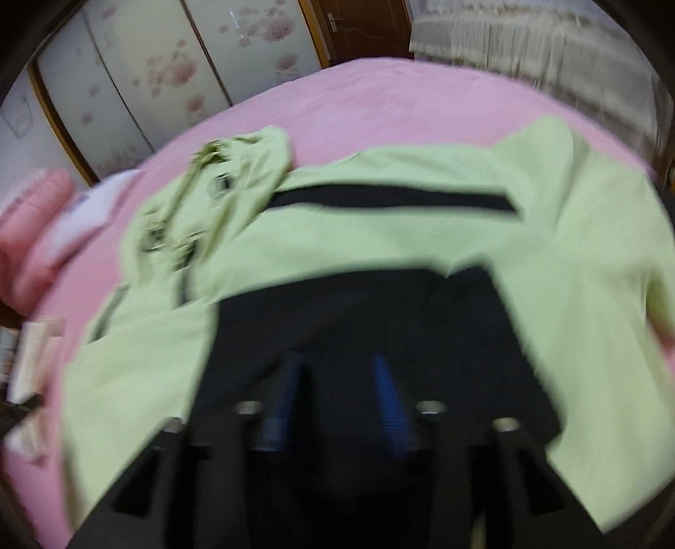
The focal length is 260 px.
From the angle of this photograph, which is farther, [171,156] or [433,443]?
[171,156]

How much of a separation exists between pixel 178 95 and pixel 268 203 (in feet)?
5.792

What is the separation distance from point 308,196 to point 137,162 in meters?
2.010

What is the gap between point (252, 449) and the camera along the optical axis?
2.30 inches

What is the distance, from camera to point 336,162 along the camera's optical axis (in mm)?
219

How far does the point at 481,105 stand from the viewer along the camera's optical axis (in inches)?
9.78

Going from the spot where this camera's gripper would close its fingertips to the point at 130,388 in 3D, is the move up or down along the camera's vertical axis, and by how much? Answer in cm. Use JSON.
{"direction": "down", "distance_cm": 3.9}

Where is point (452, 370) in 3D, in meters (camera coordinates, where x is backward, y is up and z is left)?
(-0.099, -0.034, -0.049)

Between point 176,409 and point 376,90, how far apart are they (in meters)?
0.557

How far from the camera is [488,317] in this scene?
0.108 m

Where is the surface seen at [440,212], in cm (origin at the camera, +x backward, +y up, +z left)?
(-14.7, 4.8, -6.4)

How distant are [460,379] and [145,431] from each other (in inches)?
7.45

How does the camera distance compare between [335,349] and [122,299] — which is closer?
[335,349]

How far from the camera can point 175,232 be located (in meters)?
0.233

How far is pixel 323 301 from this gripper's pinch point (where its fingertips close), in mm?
32

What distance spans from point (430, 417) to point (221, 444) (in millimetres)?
63

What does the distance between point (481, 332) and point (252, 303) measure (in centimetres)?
12.6

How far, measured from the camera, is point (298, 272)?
0.154 meters

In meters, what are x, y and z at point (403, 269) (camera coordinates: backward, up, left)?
(-0.136, 0.011, -0.035)

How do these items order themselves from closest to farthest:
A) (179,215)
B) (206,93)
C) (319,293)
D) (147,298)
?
(319,293) → (147,298) → (179,215) → (206,93)

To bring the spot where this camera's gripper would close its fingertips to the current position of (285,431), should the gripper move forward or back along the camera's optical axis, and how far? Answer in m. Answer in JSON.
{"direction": "back", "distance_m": 0.063}

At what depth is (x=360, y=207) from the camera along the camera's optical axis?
16.9cm

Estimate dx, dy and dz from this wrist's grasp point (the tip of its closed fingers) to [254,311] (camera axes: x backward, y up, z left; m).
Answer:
(-0.016, 0.024, 0.050)

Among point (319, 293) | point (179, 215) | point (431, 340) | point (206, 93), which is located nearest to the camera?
point (431, 340)

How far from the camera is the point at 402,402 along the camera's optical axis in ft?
0.265

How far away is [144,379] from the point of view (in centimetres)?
14.1

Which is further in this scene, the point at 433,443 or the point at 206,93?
the point at 206,93
